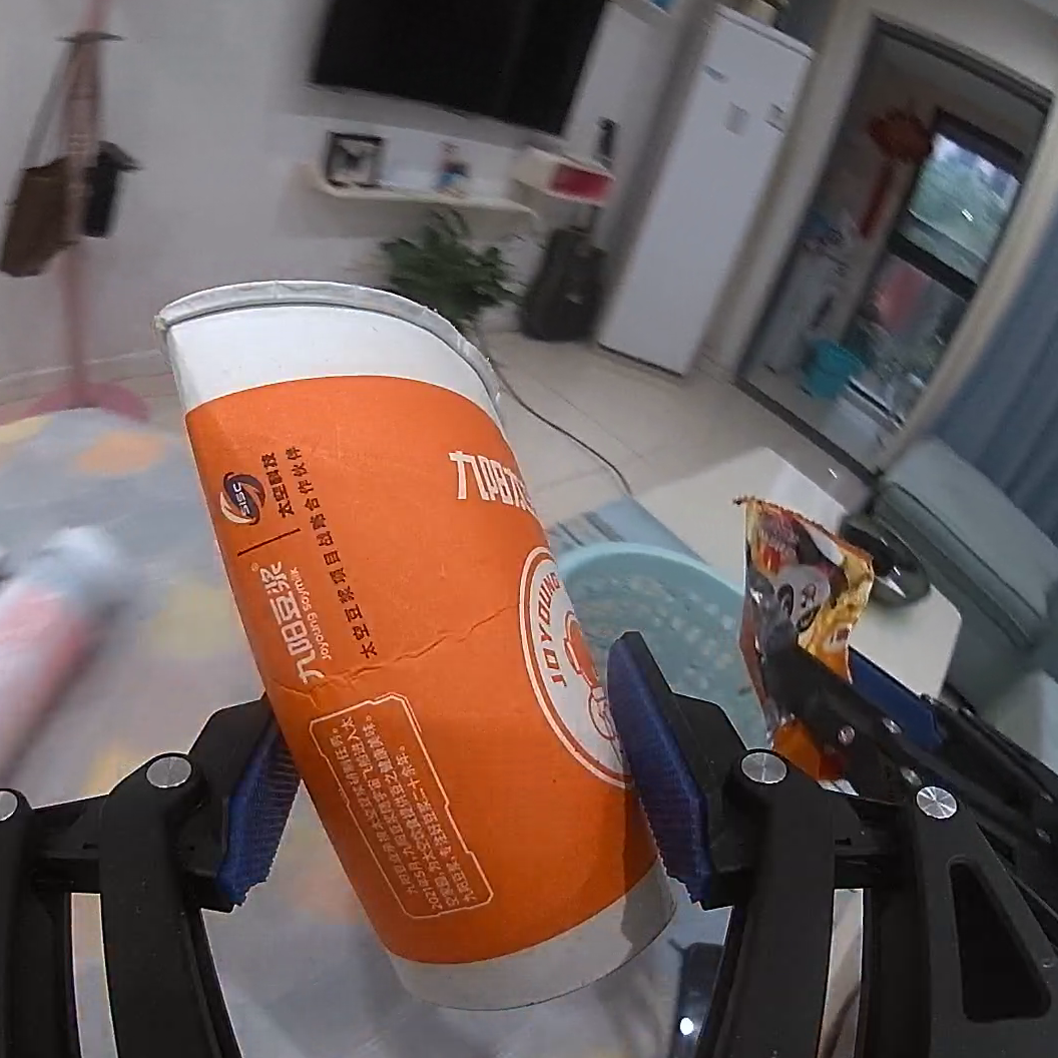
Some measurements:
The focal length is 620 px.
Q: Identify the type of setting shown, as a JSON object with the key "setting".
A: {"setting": "home living room"}
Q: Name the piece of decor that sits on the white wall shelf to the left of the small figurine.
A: A dark-framed picture sits on the shelf to the left of the figurine.
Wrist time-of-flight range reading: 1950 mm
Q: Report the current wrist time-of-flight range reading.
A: The wrist time-of-flight range reading is 1950 mm.
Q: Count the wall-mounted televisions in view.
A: One television
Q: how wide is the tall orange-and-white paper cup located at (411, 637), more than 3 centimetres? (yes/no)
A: yes
